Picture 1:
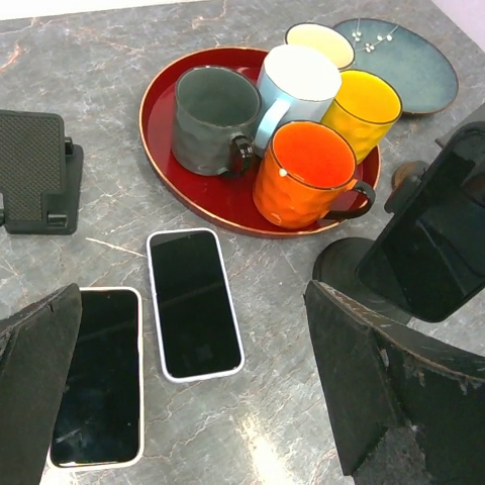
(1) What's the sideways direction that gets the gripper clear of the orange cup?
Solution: Left.
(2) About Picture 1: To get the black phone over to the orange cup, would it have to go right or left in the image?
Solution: Left.
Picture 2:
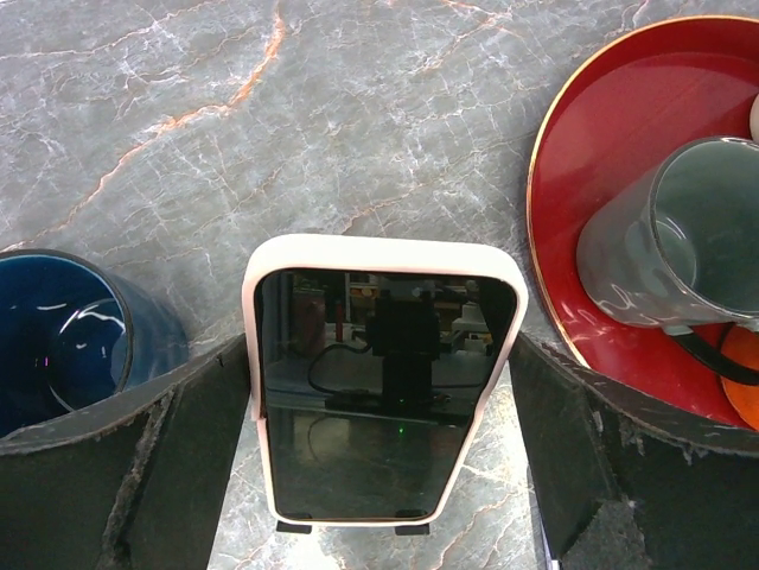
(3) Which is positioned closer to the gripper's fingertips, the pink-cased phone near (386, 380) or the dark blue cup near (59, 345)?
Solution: The pink-cased phone.
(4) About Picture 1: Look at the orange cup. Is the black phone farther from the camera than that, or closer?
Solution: Closer.
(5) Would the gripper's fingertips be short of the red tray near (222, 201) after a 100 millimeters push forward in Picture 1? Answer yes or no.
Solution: Yes.
